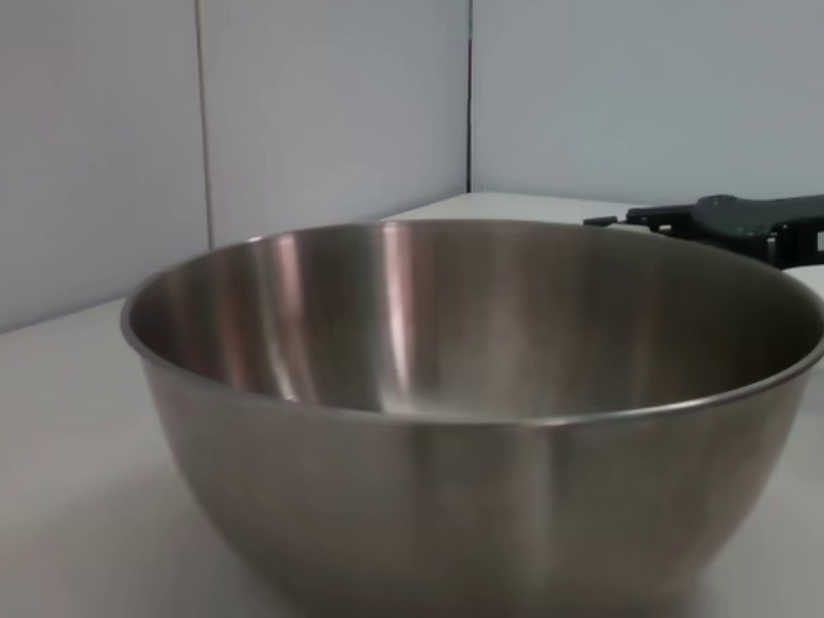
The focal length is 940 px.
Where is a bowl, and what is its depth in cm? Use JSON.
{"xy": [476, 404], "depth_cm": 40.3}
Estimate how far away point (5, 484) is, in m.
0.383
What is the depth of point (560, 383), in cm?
38.7
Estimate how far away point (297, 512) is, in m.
0.232
